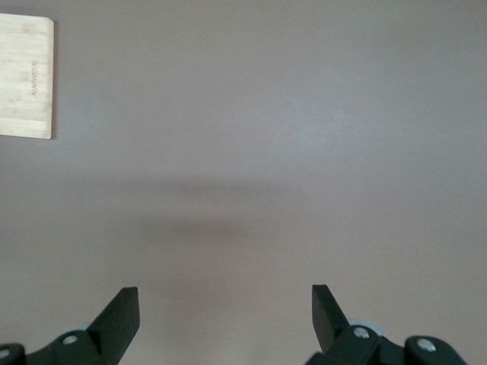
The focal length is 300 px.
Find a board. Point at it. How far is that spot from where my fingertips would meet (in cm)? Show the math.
Where the fingertips would meet: at (226, 290), depth ≈ 16.4 cm
Board: at (26, 36), depth ≈ 58.7 cm
Forward = object depth - fingertip depth = 58.7 - 16.4 = 42.3 cm
Right of the fingertips ≈ -43.0 cm
Down from the fingertips ≈ -35.7 cm
Straight-line distance = sqrt(forward^2 + right^2 + down^2) = sqrt(42.3^2 + (-43.0)^2 + (-35.7)^2) = 70.1 cm
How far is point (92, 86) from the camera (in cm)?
60.2
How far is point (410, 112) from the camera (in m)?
0.569
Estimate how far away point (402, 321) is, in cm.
61.4
